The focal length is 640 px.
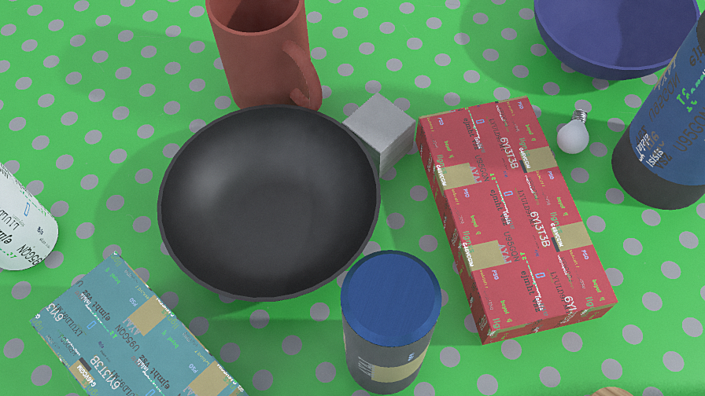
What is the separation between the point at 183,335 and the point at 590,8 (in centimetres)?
46.2

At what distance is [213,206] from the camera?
1.630ft

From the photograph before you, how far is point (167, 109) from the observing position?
55.0 cm

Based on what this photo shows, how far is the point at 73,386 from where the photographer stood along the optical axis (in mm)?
441

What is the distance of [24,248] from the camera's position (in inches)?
18.03

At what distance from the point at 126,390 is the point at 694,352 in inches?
14.91

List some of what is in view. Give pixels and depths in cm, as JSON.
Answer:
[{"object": "bowl", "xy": [615, 34], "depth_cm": 57.8}, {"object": "cube", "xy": [382, 131], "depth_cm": 48.8}, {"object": "mug", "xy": [265, 53], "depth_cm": 47.0}, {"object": "bulb", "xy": [573, 133], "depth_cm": 50.4}]

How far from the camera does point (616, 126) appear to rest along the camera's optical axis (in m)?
0.54

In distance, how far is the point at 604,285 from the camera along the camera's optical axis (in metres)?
0.43

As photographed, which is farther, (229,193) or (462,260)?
(229,193)

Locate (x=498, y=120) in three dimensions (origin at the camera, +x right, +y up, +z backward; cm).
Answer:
(11.4, 6.0, -49.7)

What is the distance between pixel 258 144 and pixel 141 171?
0.10 m

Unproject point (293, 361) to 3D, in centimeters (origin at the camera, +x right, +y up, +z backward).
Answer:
(-4.2, -11.5, -44.8)

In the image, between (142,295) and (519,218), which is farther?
(519,218)

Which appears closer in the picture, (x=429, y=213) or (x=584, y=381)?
(x=584, y=381)

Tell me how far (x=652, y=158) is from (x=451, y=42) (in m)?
0.21

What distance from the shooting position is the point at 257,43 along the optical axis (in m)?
0.46

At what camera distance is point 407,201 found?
505 millimetres
